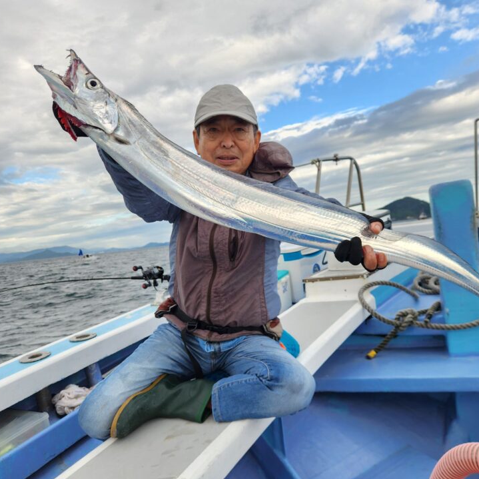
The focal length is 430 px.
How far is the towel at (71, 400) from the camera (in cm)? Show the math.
Edge pixels: (57, 414), (91, 388)
True size ~ 11.7 cm
Apparent size = sqrt((91 - 57)**2 + (414 - 388)**2) = 43 px
Distance from the camera = focal length * true size / apparent size = 430 * 11.7 / 43 = 117.0 cm
